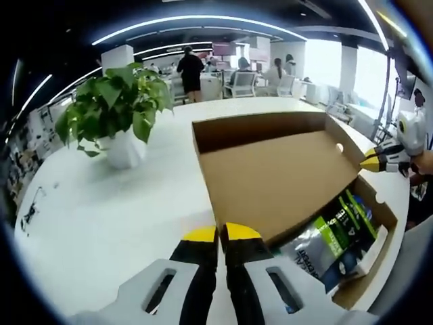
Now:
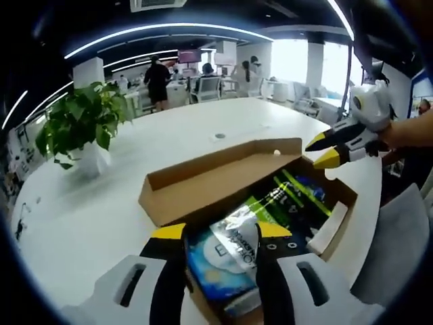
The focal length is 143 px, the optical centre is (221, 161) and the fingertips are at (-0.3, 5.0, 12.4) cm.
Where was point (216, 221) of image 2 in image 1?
[287, 242]
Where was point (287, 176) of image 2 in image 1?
[349, 196]
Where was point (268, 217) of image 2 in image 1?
[332, 239]
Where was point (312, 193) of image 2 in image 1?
[365, 216]
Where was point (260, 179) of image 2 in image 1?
[330, 200]
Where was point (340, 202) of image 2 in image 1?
[383, 226]
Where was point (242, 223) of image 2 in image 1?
[310, 244]
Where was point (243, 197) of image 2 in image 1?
[314, 217]
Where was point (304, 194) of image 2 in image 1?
[361, 217]
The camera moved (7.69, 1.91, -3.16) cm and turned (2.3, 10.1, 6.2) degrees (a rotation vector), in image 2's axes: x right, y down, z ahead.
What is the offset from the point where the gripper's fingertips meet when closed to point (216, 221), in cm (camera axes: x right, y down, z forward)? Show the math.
Match in image 1: (287, 242)
Lens distortion: too large to triangulate
Estimated depth ≈ 19.4 cm
Right of the camera ≈ -0.7 cm
Down from the camera ≈ 8.8 cm
From the fingertips = (right, down, depth) − fingertips = (-0.7, 8.8, 19.4) − (-0.3, 5.0, 12.4) = (-0.4, 3.8, 7.0) cm
Would the fingertips close on that exact spot? no
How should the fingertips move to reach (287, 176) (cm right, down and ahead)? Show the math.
Match in image 1: (349, 196)
Lens distortion: too large to triangulate
Estimated depth ≈ 23.0 cm
Right of the camera ≈ 11.5 cm
Down from the camera ≈ 2.7 cm
From the fingertips = (right, down, depth) − fingertips = (11.5, 2.7, 23.0) − (-0.3, 5.0, 12.4) = (11.8, -2.3, 10.6) cm
Would the fingertips close on that exact spot? no
